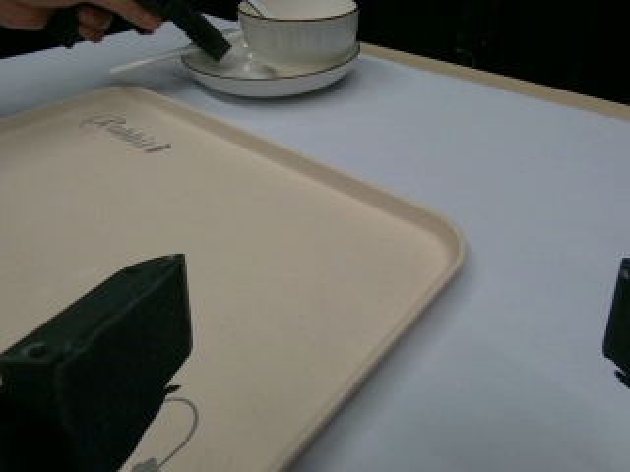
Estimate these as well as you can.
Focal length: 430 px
1. What's the camera's distance to the surface at 497,67 in metres? Just the number.
1.383
2. When you look at this photo, can you tell me which of the two, the surface at 451,160 or the surface at 432,429, is positioned farther away from the camera that took it?
surface at 451,160
3. how much further back is the surface at 286,189 compared to the surface at 556,325
Measure in metres. Just the number.
0.097
4. Range to the surface at 298,360 in metres? Just the number.
0.193
5. Give me the depth of the surface at 268,301. Measure in metres. Just the number.
0.220
